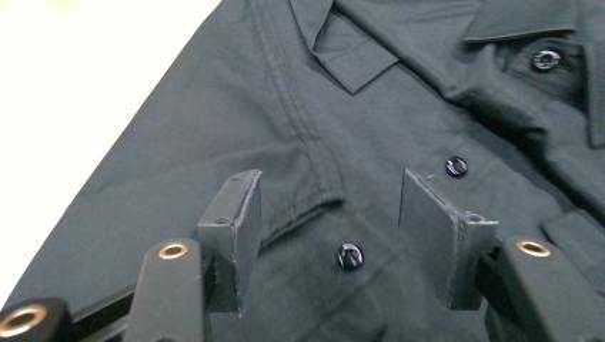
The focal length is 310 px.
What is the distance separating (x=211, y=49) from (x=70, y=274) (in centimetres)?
14.8

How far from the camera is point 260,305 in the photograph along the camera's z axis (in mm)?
129

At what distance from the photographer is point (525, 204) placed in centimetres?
14.9

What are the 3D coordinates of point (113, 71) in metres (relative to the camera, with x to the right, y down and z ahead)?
(-0.117, -0.062, 0.192)

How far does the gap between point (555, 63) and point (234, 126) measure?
0.167m

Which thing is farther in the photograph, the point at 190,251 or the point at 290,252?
the point at 290,252

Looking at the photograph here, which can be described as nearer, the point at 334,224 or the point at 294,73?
the point at 334,224

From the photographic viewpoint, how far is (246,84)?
18.7 centimetres

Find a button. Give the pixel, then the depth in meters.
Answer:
(350,255), 0.137 meters

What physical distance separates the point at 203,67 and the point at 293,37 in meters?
0.061

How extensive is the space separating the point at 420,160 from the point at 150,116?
0.150 meters

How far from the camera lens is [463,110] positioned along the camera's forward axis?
0.574 ft

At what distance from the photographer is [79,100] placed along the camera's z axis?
181 millimetres

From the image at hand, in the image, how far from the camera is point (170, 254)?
0.214 feet

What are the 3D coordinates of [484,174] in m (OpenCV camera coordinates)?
(0.093, 0.002, 0.157)

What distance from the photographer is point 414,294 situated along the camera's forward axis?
0.427 feet

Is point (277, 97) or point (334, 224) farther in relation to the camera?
point (277, 97)

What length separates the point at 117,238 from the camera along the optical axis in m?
0.142
